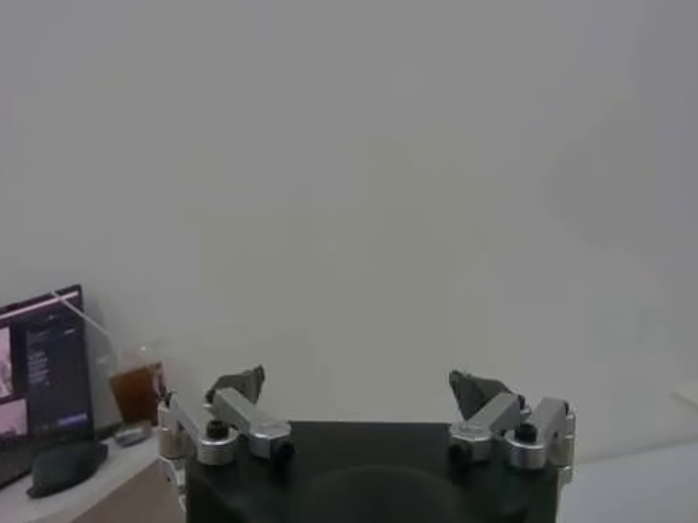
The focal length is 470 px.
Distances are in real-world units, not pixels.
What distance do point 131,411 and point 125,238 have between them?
0.943ft

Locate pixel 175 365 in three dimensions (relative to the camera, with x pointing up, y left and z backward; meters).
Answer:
(-0.175, 0.292, -0.777)

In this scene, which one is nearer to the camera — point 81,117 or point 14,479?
point 14,479

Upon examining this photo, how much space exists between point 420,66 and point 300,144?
8.29 inches

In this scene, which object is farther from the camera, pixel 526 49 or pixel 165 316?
pixel 165 316

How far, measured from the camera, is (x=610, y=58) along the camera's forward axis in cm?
63.8

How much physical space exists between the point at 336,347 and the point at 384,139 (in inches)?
12.66

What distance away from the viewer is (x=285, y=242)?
28.82 inches

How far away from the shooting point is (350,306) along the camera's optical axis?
0.714m

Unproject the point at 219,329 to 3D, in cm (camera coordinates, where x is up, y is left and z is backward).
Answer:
(-11.0, 21.2, -75.9)

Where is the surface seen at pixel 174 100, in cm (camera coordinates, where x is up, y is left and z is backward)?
(26.5, 28.9, -76.4)

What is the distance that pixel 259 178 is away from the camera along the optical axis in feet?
2.421

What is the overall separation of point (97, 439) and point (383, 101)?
66.9 centimetres

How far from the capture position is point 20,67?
82.2 cm

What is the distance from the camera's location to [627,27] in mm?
634

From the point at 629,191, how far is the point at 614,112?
0.354 feet

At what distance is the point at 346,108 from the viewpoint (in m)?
0.708

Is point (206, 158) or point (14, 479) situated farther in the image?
point (206, 158)

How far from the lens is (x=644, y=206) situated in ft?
2.076

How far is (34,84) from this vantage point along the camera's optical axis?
818 mm

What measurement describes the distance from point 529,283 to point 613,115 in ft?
0.830
